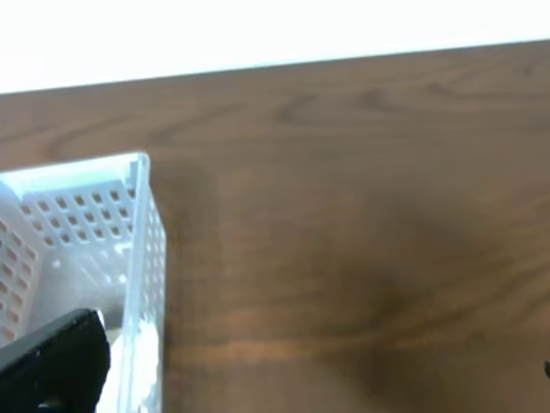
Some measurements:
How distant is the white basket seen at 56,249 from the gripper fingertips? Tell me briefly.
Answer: 36.9 cm in a straight line.
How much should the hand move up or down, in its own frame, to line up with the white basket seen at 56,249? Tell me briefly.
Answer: It's 14.8 cm down in the gripper's frame.
